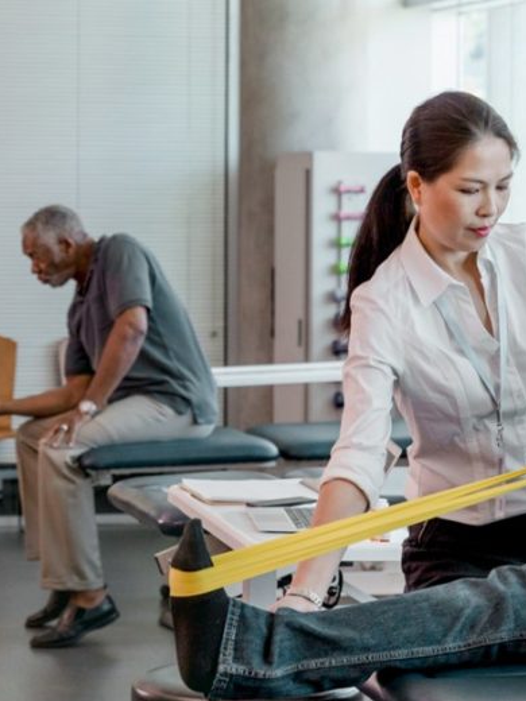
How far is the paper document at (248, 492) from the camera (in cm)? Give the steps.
Edges: (185, 490), (317, 492)
Actual size ≈ 26.8 cm
Size in the image = √((317 - 185)² + (492 - 490)²) = 132 px
Focal length ≈ 1840 px
Distance from the camera = focal length · actual size / size in the image = 1840 · 26.8 / 132 = 373.6 cm
